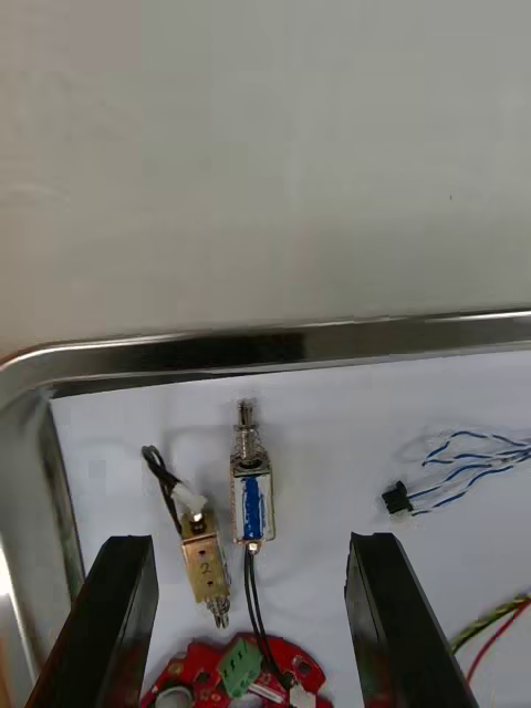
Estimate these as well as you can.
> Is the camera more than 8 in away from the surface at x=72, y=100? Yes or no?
no
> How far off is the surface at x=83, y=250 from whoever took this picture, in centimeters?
14.4 cm
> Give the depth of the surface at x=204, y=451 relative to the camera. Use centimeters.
16.5 cm
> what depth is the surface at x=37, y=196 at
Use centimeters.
13.8 cm
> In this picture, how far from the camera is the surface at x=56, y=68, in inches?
5.1 in
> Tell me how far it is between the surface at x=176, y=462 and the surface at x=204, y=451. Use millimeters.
11 mm
